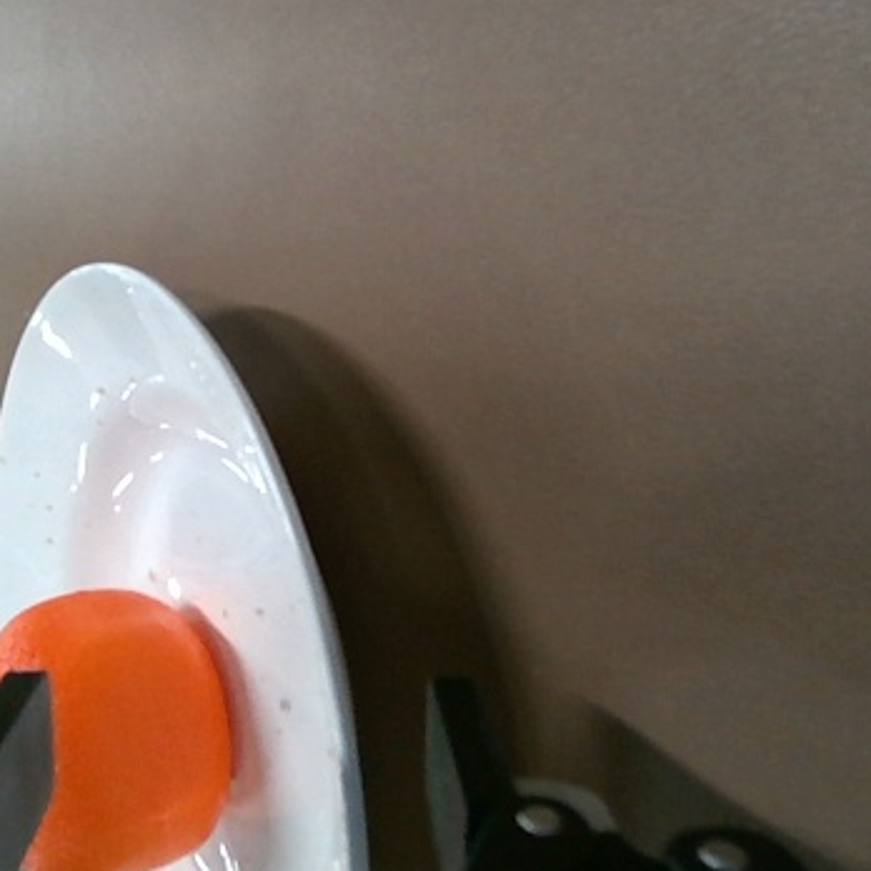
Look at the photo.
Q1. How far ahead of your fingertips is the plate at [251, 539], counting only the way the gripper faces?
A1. 7.4 centimetres

